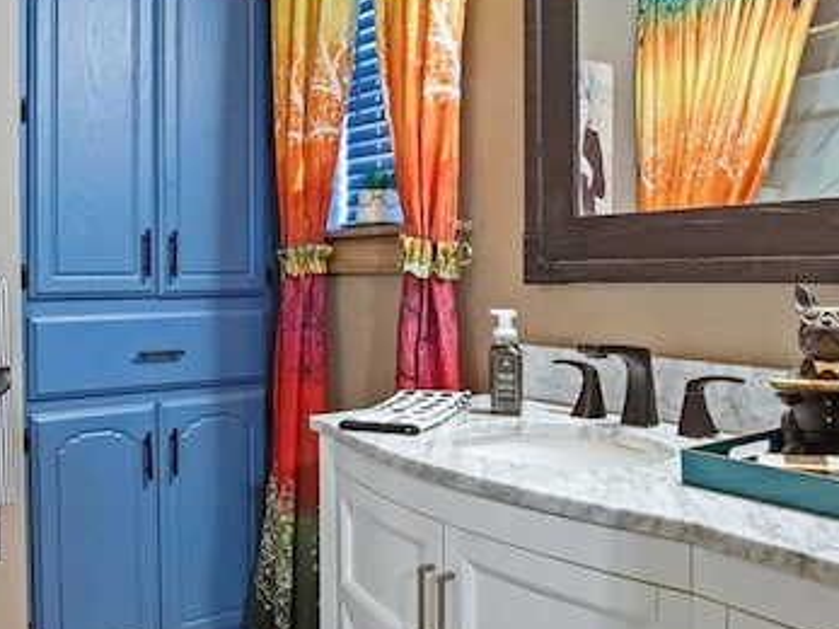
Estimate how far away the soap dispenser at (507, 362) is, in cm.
171.0
